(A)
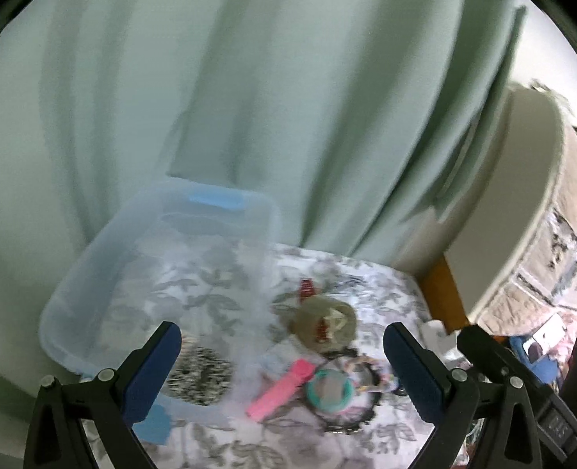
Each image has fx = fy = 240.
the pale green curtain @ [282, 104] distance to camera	33 cm.
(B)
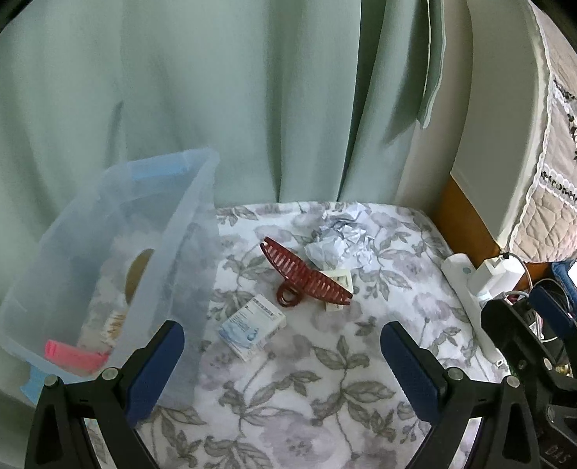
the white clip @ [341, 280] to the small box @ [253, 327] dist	12 cm.
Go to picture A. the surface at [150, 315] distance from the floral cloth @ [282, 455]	28 cm.
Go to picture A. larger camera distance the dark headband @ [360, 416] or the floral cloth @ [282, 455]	The dark headband.
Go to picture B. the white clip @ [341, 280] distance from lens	29 cm.
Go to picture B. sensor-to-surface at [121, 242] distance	36 cm.
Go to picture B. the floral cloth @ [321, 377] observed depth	22 cm.
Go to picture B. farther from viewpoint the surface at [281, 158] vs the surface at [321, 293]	The surface at [281, 158].
